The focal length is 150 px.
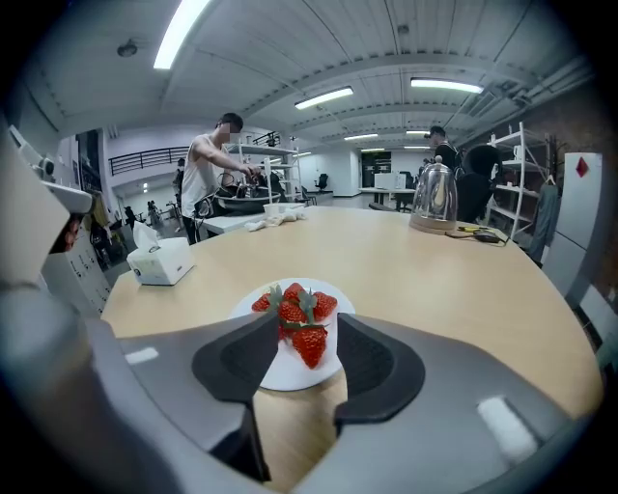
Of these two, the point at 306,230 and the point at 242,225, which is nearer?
the point at 306,230

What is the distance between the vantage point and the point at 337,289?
0.19m

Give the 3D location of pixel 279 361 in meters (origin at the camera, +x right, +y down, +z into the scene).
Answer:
(-0.028, 0.111, 0.112)

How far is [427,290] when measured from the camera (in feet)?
0.58

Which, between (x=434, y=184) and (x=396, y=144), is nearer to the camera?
(x=434, y=184)

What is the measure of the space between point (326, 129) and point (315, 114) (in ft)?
3.62

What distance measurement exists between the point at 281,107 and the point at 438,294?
432.3 cm

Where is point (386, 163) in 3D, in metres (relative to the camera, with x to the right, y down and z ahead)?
(2.890, -2.939, 4.685)

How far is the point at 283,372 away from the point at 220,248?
15.41 inches

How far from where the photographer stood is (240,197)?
30.29 inches

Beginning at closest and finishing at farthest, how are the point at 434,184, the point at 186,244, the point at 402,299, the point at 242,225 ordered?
the point at 402,299
the point at 186,244
the point at 434,184
the point at 242,225

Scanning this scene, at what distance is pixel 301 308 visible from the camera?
14.9 cm

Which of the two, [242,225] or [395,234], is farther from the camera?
[242,225]

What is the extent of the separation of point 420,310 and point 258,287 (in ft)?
0.79

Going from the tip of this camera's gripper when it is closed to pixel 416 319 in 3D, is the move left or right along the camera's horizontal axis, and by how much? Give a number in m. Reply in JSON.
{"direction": "right", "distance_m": 0.136}

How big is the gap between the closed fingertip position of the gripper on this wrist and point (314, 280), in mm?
110

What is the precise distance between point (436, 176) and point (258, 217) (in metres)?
0.76

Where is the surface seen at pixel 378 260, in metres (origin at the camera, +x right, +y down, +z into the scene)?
(0.135, 0.037, 0.270)

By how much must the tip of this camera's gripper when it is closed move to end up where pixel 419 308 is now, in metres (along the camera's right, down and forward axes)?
(0.151, 0.033, 0.048)

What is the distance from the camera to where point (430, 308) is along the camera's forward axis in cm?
15.0

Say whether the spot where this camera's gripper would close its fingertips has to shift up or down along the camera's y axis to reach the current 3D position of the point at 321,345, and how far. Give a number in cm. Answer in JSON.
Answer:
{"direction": "down", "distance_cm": 3.1}

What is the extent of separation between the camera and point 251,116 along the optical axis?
113.30 inches

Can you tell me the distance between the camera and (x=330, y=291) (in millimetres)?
191

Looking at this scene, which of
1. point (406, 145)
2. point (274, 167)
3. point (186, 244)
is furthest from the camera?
point (406, 145)

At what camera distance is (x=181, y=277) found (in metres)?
0.25

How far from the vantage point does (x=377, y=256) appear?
0.29 metres

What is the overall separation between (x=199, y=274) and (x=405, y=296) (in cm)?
38.5
